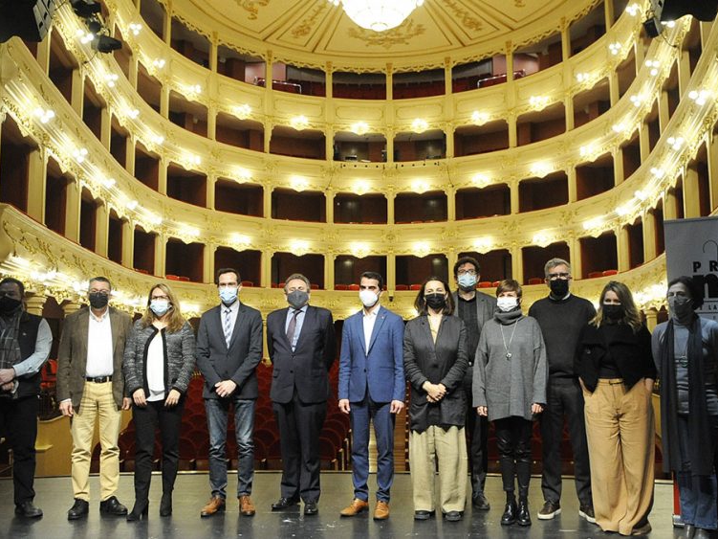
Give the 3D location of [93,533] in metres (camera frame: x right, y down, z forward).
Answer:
(-1.68, 1.67, 4.38)

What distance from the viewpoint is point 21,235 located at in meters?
10.6

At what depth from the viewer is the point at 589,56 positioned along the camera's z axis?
68.4ft

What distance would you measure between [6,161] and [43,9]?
5931mm

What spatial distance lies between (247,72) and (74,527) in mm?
21822

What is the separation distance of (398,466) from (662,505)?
4.54 meters

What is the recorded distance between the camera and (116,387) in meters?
5.01

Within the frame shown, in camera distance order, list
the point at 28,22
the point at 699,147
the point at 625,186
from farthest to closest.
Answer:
the point at 625,186 > the point at 699,147 > the point at 28,22

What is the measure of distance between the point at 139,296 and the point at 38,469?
901 cm

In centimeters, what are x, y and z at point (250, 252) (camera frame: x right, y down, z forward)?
(-369, -59, 2368)

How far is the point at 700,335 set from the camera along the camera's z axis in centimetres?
429

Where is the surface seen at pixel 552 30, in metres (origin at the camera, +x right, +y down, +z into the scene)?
(6.20, -7.67, 22.33)

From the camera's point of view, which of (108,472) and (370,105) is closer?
(108,472)

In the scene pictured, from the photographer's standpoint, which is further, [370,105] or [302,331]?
[370,105]

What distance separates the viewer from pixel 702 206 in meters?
13.2

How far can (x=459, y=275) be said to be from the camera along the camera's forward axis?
518cm

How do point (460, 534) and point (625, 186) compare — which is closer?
point (460, 534)

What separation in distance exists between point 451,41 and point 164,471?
850 inches

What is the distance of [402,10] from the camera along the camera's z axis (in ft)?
51.1

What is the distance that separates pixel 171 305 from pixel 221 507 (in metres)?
1.50

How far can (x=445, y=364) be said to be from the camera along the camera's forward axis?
486cm

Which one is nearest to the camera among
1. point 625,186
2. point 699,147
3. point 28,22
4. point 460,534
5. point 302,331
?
point 460,534

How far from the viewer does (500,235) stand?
890 inches
